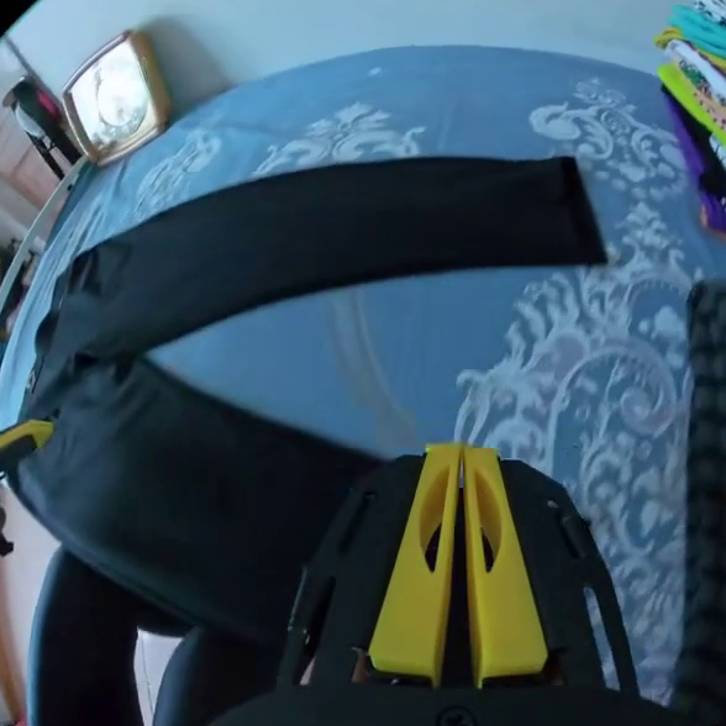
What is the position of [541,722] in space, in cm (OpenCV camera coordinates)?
(2.3, 5.1, 2.7)

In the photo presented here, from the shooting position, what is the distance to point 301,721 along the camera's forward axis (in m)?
0.035

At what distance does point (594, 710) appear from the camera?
25 millimetres

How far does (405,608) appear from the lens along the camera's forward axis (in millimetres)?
58

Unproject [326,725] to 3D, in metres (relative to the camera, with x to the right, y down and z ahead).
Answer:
(-0.010, 0.052, 0.034)

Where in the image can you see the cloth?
(553, 350)

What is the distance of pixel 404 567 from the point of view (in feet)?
0.221

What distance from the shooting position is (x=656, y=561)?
0.147 meters

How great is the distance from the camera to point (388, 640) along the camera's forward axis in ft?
0.171

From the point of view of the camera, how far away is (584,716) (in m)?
0.025

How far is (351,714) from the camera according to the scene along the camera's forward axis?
0.035m
